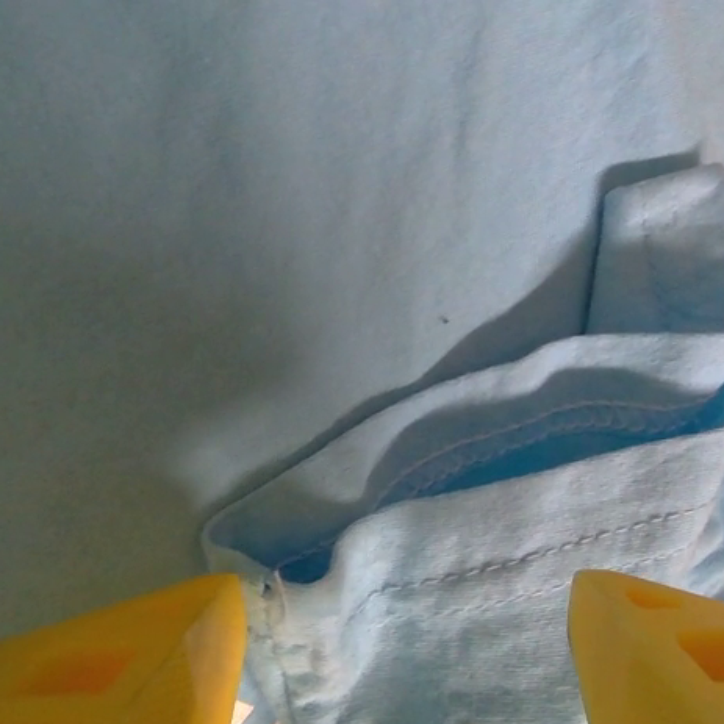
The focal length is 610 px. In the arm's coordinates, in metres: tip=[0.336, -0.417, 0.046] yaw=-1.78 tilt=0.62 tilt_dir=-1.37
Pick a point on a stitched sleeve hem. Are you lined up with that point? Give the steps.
Stitched sleeve hem: at (516, 516)
Spot straight below the gripper: (373, 569)
Error right in the picture ~ 0.027 m
Error up in the picture ~ 0.005 m
Picture right, in the arm's axes = (cos(yaw), sin(yaw)) = (cos(-1.78), sin(-1.78)) = (-0.208, -0.978)
Picture up, in the arm's axes = (-sin(yaw), cos(yaw)) = (0.978, -0.208)
Move = error right * picture right + error up * picture up = 0.027 * (-0.208, -0.978) + 0.005 * (0.978, -0.208) = (-0.001, -0.027) m
Goal = tip + move = (0.336, -0.417) + (-0.001, -0.027) = (0.335, -0.444) m
Length of the move = sqrt((-0.001)**2 + (-0.027)**2) = 0.027 m
Lined up (within 0.02 m)? 0.027 >= 0.02, so no
